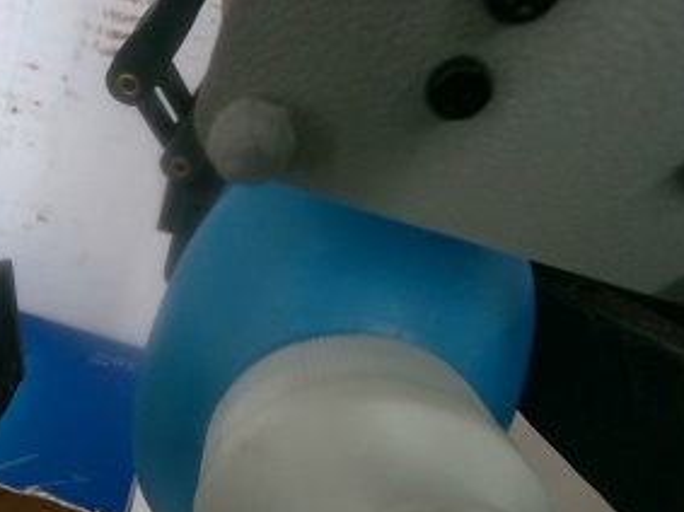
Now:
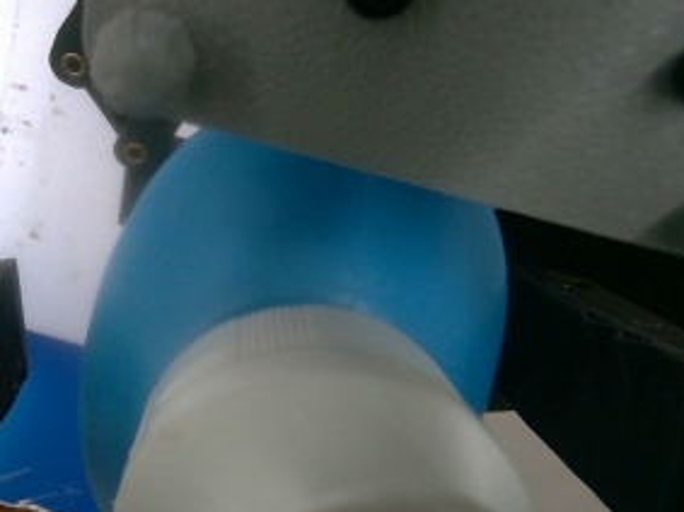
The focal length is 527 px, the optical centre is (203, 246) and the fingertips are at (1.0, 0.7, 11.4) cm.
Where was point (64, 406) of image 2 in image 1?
[69, 392]
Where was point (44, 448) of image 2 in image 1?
[51, 434]
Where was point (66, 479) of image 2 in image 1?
[74, 467]
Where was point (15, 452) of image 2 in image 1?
[21, 438]
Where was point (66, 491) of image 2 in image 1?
[74, 479]
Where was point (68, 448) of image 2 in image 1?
[75, 434]
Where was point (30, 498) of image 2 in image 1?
[38, 485]
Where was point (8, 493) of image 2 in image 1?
[16, 479]
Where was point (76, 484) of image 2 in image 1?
[84, 472]
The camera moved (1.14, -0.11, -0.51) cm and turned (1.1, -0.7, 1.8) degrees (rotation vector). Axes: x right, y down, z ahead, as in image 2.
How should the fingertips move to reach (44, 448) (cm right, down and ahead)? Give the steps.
Same point in image 1: (51, 434)
Lens distortion: small
Without the rotation = (51, 434) rotated by (-1.1, 0.7, -1.8) degrees = (63, 449)
Parallax in x = 63 - 44 = 19 px
Pixels from centre = 63 - 203 = -140 px
Depth = (focal length * move right - pixels from centre * move ahead) / parallax = (527 * 1.14 - (-140) * (-0.51)) / 19 = (600.78 - 71.4) / 19 = 529.38 / 19 = 27.9 cm
Right of the camera = (x - centre x) * depth / focal length = (44 - 203) * 27.9 / 527 = -8.4 cm
Down from the camera = (y - centre y) * depth / focal length = (448 - 246) * 27.9 / 527 = 10.7 cm
From the fingertips = (right, down, depth) - fingertips = (-8.4, 10.7, 27.9) - (1.0, 0.7, 11.4) = (-9.4, 10.0, 16.5) cm
Would the fingertips close on that exact spot? no
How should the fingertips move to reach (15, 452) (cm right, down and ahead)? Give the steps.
Same point in image 1: (21, 438)
Lens distortion: small
Without the rotation = (21, 438) rotated by (-1.1, 0.7, -1.8) degrees = (33, 454)
Parallax in x = 33 - 15 = 18 px
Pixels from centre = 33 - 203 = -170 px
Depth = (focal length * move right - pixels from centre * move ahead) / parallax = (527 * 1.14 - (-170) * (-0.51)) / 18 = (600.78 - 86.7) / 18 = 514.08 / 18 = 28.6 cm
Right of the camera ≈ -10.3 cm
Down from the camera ≈ 11.3 cm
From the fingertips = (right, down, depth) - fingertips = (-10.3, 11.3, 28.6) - (1.0, 0.7, 11.4) = (-11.3, 10.6, 17.2) cm
Would the fingertips close on that exact spot? no
